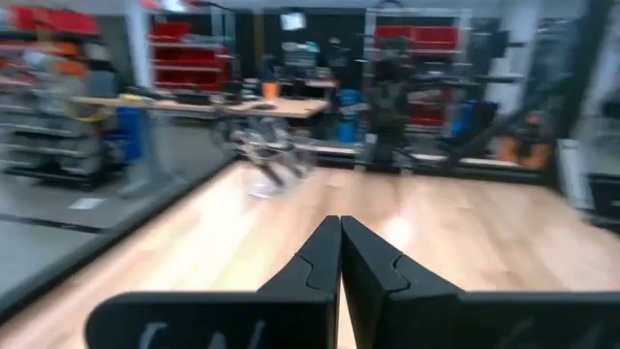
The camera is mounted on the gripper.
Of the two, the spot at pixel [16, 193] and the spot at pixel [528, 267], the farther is the spot at pixel [16, 193].
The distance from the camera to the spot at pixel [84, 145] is 2.436 metres.
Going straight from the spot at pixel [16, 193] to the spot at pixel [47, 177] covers 0.276 metres.
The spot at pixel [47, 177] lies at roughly 2.544 metres from the camera.
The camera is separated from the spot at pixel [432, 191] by 0.604 metres.
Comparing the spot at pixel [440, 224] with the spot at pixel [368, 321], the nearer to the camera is the spot at pixel [368, 321].
